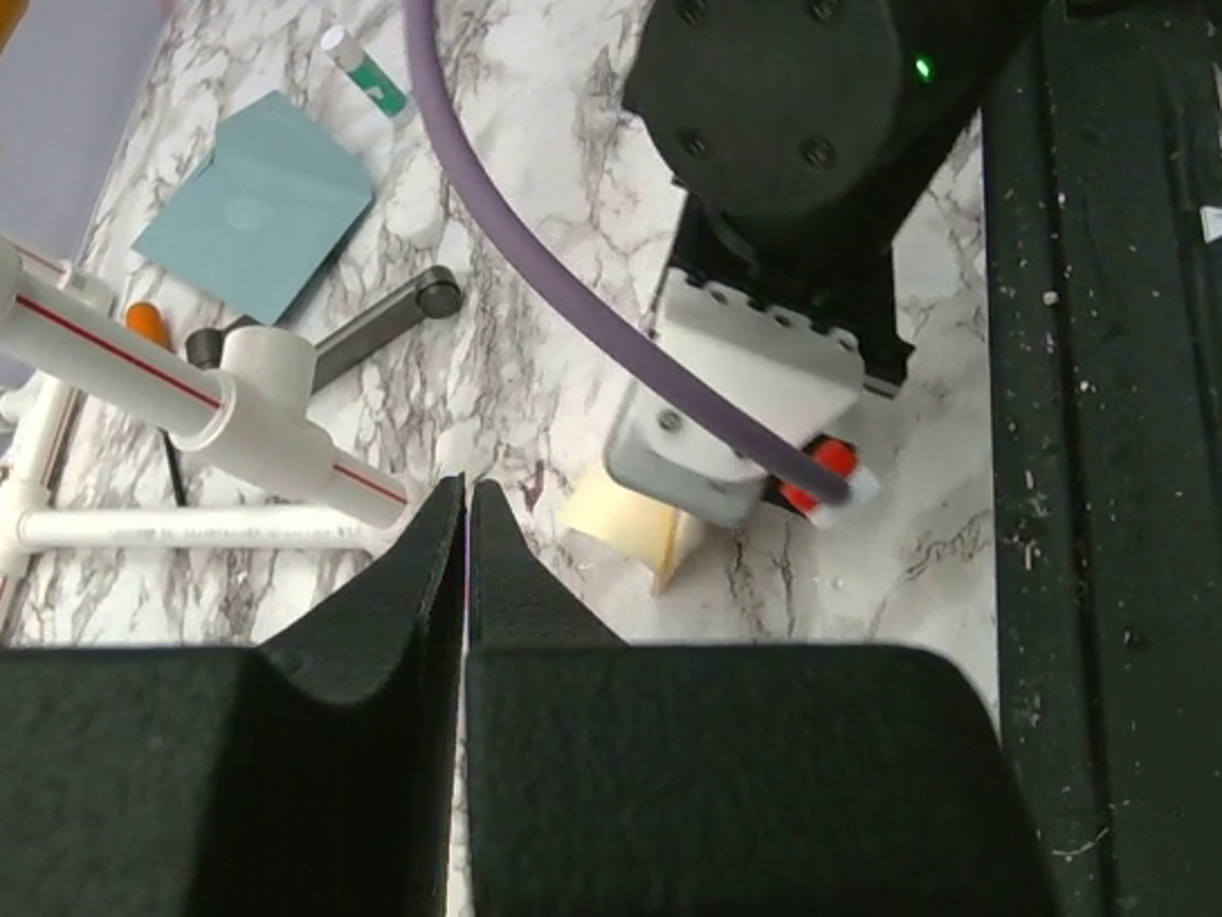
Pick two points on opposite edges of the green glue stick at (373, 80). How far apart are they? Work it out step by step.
True size ≈ 7.5 cm
Edges: (327, 31), (403, 113)
Apparent size = √((403 − 327)² + (113 − 31)²) = 112 px
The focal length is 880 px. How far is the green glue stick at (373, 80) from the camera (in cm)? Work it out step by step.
Depth = focal length × true size / apparent size = 880 × 7.5 / 112 = 58.9 cm
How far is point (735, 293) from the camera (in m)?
0.25
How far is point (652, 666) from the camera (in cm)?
3.5
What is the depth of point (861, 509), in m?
0.37
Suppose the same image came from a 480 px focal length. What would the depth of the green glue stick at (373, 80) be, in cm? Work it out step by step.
Depth = focal length × true size / apparent size = 480 × 7.5 / 112 = 32.1 cm
